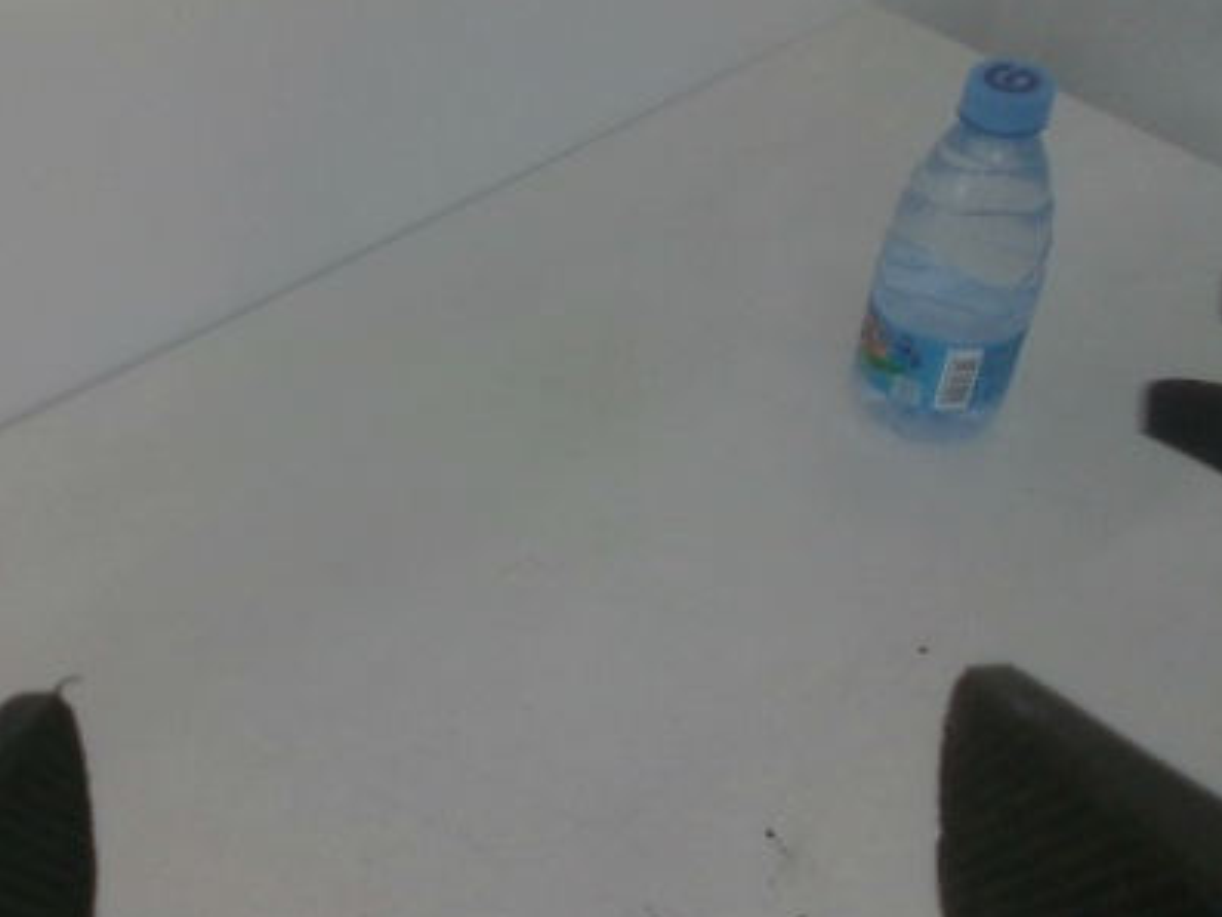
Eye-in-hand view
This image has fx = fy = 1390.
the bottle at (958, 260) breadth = 2.4 inches
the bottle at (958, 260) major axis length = 5.9 inches
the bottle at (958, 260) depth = 21.2 inches
